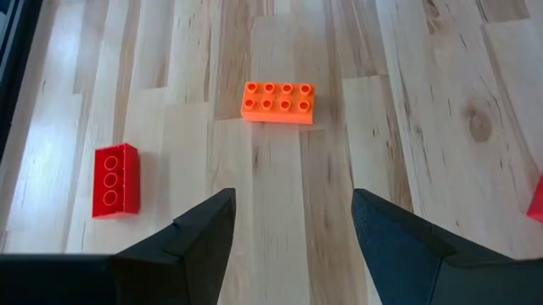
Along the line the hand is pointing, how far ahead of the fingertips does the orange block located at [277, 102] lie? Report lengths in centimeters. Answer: Something like 14.8 cm.
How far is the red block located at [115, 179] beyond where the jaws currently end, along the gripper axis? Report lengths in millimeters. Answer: Close to 129 mm.
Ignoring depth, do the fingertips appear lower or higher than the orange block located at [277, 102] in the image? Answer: In the image, the fingertips appear lower than the orange block located at [277, 102].
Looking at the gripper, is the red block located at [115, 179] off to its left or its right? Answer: Left, as far as I can tell.
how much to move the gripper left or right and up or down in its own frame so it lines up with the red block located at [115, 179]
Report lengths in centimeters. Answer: Shift 15.4 cm left and 5.0 cm down.
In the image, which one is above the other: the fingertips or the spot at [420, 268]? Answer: The fingertips appear above the spot at [420, 268] in the image.
